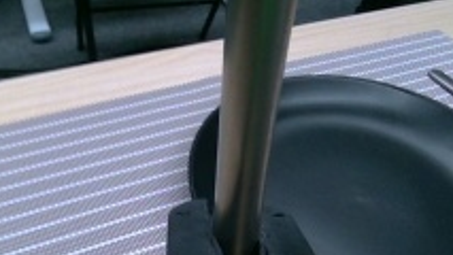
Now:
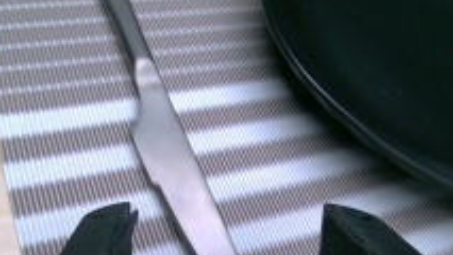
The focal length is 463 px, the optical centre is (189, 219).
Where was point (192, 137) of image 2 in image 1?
out of view
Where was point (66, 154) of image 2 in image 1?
out of view
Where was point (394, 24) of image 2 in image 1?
[315, 174]
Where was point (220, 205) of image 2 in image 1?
out of view
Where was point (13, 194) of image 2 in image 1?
out of view
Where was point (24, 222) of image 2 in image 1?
out of view
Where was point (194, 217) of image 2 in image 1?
out of view
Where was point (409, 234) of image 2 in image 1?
out of view
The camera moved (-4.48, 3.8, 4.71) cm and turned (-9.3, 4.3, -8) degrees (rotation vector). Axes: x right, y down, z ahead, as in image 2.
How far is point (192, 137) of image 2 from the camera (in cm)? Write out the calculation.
Same point in image 1: out of view, so can't triangulate
Depth by eye ~ 18.9 cm
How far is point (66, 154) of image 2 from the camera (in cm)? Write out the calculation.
Same point in image 1: out of view, so can't triangulate
Depth by eye ~ 17.3 cm
